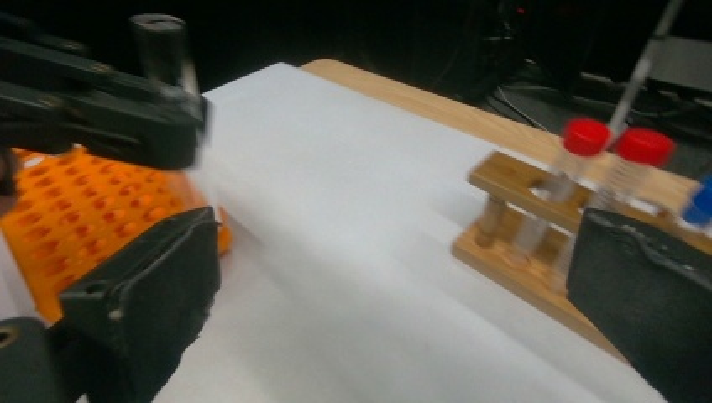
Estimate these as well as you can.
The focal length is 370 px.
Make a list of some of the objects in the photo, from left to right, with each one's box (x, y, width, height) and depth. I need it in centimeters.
1. orange plastic rack: [0, 148, 207, 174], 28.6 cm
2. wooden test tube rack: [453, 153, 259, 208], 27.9 cm

